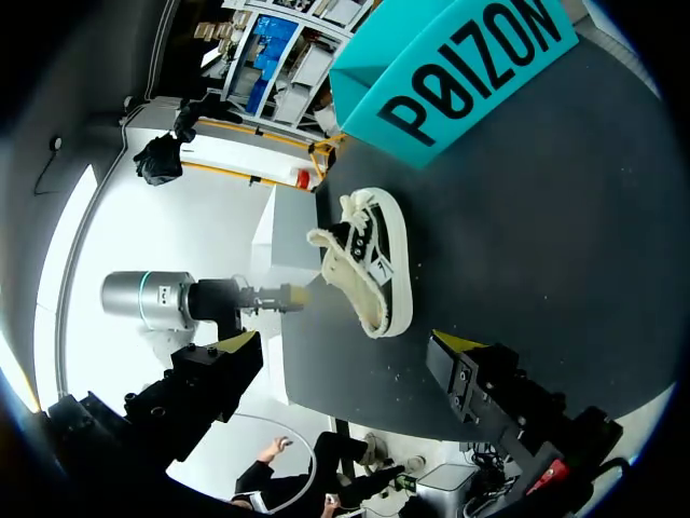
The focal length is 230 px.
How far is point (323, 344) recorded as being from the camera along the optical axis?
53.8cm

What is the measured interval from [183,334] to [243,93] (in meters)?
2.881

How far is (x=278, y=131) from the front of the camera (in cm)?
212.0

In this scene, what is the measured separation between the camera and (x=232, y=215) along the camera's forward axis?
1.781m

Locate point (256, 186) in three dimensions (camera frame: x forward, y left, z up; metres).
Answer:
(1.992, 0.859, 0.665)

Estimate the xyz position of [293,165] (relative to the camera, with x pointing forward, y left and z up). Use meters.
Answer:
(2.335, 0.574, 0.993)

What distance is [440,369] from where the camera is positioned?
0.290ft

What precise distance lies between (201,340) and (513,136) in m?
1.841

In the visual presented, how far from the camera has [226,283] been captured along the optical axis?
305 mm

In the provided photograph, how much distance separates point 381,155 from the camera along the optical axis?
448 mm

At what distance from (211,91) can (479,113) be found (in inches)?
115.05

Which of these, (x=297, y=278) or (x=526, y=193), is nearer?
(x=526, y=193)

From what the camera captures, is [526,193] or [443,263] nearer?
[526,193]

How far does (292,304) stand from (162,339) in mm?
246

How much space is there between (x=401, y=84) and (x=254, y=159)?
2339 millimetres

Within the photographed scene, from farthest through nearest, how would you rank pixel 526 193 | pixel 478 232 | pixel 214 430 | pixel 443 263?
pixel 214 430 → pixel 443 263 → pixel 478 232 → pixel 526 193

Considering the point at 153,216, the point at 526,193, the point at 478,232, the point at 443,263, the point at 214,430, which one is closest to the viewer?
the point at 526,193

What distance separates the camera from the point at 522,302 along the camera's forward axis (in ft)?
0.600

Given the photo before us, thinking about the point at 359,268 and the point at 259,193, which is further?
the point at 259,193

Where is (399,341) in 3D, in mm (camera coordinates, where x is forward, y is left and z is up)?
(331, -84, -134)

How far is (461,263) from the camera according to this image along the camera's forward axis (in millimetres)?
261

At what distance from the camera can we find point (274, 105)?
2.107 meters

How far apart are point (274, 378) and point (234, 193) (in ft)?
5.196
